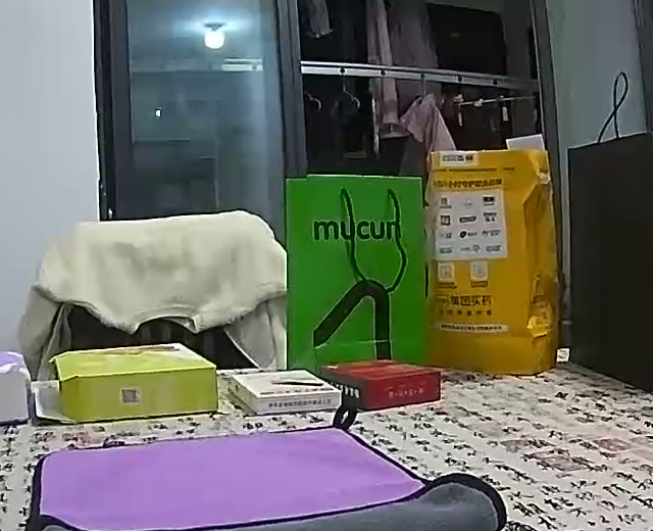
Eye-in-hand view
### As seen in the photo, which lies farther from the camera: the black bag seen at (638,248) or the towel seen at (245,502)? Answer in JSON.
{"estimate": "black bag"}

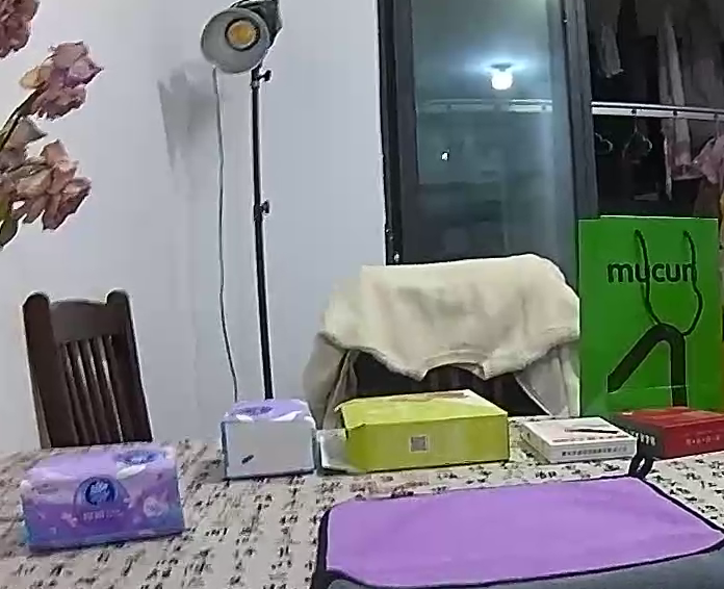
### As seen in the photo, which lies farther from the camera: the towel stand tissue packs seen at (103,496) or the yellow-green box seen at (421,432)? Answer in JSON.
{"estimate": "yellow-green box"}

